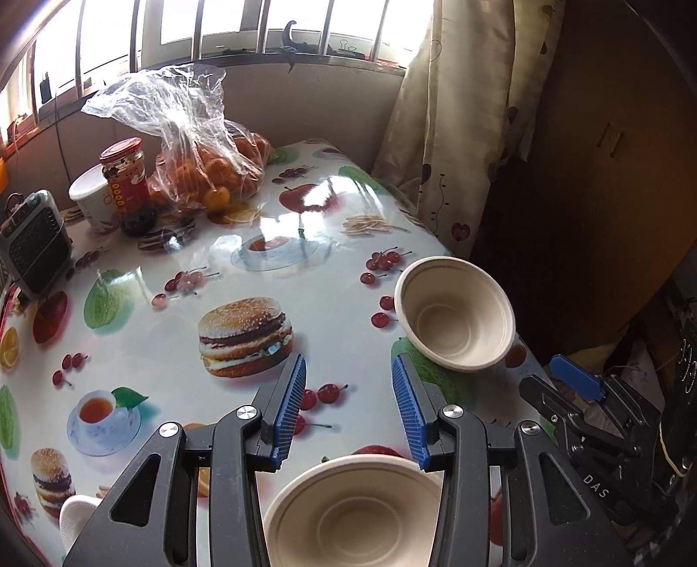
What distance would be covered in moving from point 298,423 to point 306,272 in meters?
0.168

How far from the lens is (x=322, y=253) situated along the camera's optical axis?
1.082ft

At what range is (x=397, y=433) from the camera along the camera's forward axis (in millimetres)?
210

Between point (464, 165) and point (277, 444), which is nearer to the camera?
point (277, 444)

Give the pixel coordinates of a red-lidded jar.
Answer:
(124, 175)

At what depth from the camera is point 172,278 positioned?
0.267 meters

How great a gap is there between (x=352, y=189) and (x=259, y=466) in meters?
0.422

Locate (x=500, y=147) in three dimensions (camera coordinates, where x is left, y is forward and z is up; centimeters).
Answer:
(-31.5, 42.6, 29.8)

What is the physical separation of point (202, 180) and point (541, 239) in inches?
36.89

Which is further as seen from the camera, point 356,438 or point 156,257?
point 156,257

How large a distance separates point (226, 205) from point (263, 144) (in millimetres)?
136

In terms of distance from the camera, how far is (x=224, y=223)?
338 mm

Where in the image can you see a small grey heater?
[32,244]

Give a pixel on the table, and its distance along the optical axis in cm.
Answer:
(305, 305), 27.8 cm

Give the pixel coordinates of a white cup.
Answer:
(91, 200)

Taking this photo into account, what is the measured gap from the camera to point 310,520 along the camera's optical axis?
144 mm

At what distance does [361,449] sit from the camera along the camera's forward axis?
19.7 centimetres

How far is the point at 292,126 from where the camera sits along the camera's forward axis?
0.524 m

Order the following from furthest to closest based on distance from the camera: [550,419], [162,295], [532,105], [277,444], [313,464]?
1. [532,105]
2. [162,295]
3. [313,464]
4. [550,419]
5. [277,444]

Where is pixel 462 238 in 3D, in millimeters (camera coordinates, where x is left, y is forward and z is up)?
(-252, 540, 118)

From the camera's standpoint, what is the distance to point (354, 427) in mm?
209
